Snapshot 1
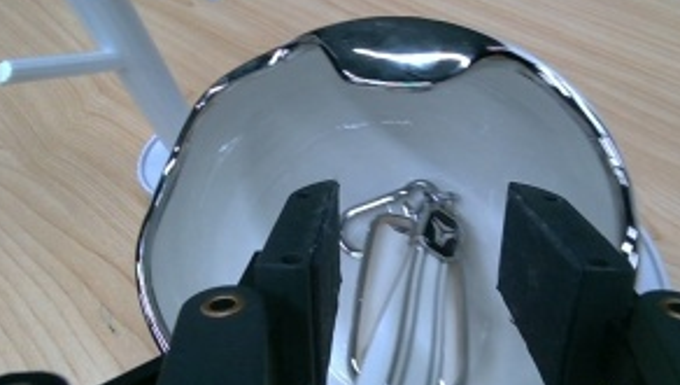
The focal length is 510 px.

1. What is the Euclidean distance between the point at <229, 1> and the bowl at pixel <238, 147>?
234 mm
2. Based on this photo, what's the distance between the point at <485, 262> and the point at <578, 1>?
213 mm
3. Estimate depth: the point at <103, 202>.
278 mm
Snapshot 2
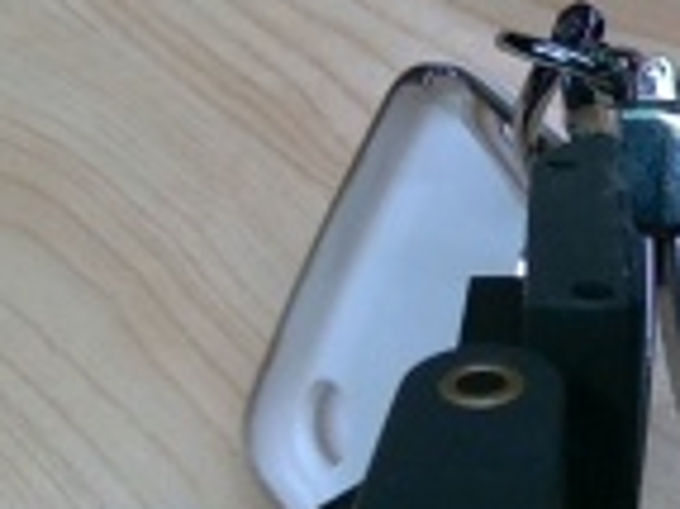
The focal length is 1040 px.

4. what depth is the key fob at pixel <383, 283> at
172 mm
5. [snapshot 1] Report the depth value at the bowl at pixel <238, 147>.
171 mm
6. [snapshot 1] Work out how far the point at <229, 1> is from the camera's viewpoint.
367 mm
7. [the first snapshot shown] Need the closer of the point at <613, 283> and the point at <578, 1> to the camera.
the point at <613, 283>
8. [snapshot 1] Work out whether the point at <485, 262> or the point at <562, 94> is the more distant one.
the point at <485, 262>
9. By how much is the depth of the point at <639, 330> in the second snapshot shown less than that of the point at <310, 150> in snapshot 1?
111 mm
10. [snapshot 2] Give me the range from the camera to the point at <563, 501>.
63 mm
